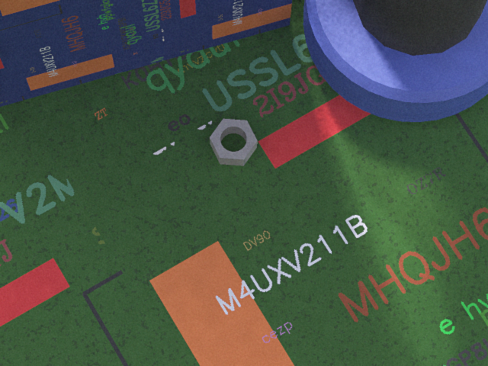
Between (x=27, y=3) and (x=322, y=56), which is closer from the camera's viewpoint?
(x=27, y=3)

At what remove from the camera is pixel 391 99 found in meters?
0.656

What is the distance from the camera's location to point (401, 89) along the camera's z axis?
0.653m

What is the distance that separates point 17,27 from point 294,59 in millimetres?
148

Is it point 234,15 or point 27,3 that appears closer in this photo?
point 27,3

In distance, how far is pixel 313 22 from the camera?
664 millimetres

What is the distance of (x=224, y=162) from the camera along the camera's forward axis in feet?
2.213

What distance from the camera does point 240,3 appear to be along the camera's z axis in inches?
25.76

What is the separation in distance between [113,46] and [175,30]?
29 mm

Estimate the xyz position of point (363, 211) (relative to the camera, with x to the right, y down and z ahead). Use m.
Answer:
(0.056, 0.013, 0.673)

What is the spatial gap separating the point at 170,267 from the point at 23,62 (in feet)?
0.377

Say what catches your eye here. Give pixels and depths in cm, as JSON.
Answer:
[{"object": "nut", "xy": [233, 128], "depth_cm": 67.6}]

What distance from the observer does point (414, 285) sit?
663 mm

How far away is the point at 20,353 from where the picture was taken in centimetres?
65.2

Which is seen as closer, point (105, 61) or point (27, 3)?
point (27, 3)

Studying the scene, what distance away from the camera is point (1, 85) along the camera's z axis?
2.164 feet

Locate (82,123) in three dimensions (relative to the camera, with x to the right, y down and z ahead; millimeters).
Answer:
(-76, -28, 683)

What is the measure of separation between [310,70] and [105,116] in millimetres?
100
